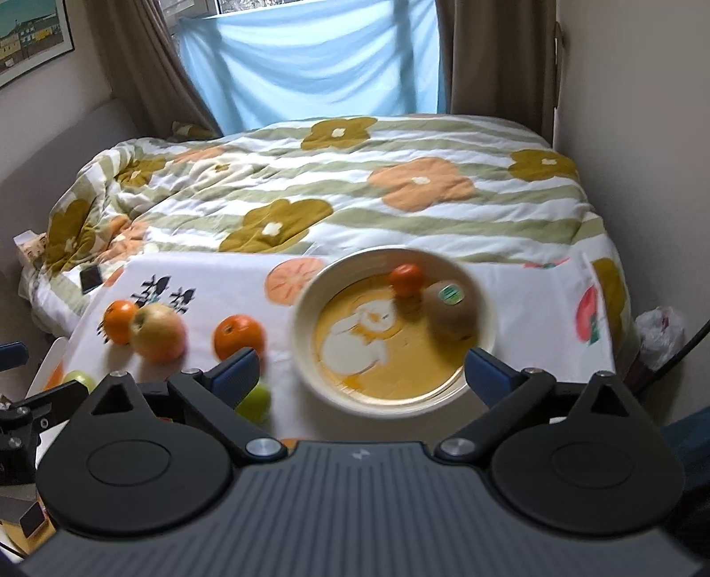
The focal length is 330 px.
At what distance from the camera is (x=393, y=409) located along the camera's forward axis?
0.826 ft

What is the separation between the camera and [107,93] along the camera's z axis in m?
1.224

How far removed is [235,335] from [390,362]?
15.5 centimetres

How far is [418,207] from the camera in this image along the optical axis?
0.806m

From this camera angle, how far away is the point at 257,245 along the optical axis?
79.4 centimetres

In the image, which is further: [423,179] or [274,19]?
[274,19]

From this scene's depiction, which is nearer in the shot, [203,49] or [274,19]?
[274,19]

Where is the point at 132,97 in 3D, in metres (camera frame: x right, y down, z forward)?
(-1.278, -0.996, 1.337)

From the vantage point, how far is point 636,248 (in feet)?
2.308

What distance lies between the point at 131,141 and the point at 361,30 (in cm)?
123.6

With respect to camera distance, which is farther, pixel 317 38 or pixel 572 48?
pixel 317 38

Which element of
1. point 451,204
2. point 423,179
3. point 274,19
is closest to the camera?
point 451,204

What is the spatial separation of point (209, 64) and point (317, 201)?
1249mm

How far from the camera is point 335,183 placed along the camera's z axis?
0.917 meters

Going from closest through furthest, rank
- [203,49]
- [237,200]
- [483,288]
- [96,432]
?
1. [96,432]
2. [483,288]
3. [237,200]
4. [203,49]

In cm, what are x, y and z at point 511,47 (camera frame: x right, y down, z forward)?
(63.9, -95.0, 103.5)

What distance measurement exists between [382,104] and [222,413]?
1670 millimetres

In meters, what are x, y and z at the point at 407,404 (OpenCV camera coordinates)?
(0.042, 0.113, 0.270)

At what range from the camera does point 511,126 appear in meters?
1.136

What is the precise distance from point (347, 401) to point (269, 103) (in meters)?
1.675

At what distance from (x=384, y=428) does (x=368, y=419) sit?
1.7 cm

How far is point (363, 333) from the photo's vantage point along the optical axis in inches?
13.34

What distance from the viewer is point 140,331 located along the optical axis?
30.8 centimetres
